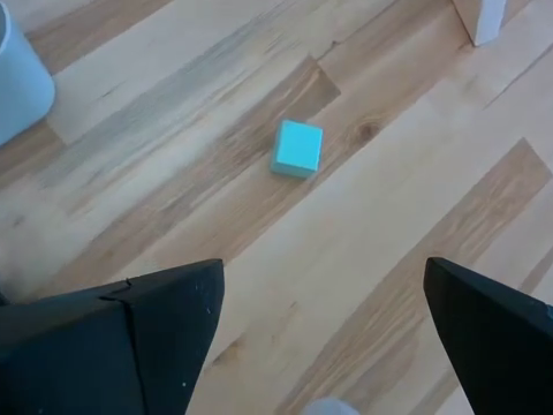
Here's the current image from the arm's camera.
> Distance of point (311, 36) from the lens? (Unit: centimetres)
30.0 centimetres
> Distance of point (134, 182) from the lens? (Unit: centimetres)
26.3 centimetres
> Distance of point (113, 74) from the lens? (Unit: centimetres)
26.9 centimetres
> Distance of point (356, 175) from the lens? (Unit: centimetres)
29.4 centimetres
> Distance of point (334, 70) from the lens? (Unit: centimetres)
30.0 centimetres
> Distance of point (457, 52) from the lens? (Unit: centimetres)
32.4 centimetres
